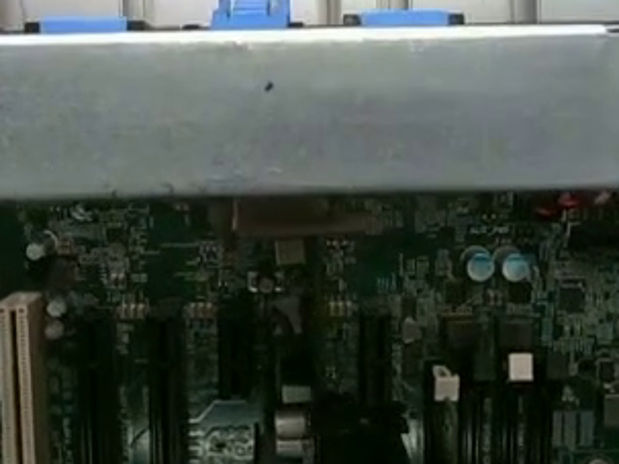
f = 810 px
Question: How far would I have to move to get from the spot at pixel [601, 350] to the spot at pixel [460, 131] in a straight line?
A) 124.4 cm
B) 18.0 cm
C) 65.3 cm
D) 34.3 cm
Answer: B

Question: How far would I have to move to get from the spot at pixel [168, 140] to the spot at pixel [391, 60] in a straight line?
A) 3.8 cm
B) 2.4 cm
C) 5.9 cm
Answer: B

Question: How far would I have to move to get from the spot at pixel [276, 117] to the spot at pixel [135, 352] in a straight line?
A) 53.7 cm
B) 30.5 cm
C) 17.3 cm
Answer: C

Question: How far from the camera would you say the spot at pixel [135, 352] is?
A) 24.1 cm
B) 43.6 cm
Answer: A

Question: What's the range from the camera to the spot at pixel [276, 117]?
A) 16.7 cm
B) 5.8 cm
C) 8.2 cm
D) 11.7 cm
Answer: C

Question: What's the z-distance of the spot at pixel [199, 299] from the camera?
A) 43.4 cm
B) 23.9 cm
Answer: B

